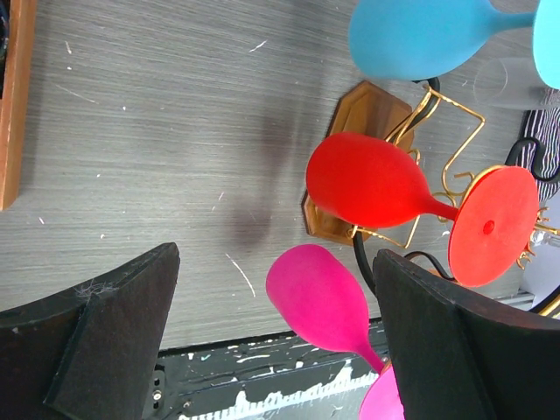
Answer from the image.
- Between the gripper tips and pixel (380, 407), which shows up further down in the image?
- pixel (380, 407)
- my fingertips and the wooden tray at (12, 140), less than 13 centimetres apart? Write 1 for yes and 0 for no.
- 0
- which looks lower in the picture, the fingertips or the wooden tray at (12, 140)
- the fingertips
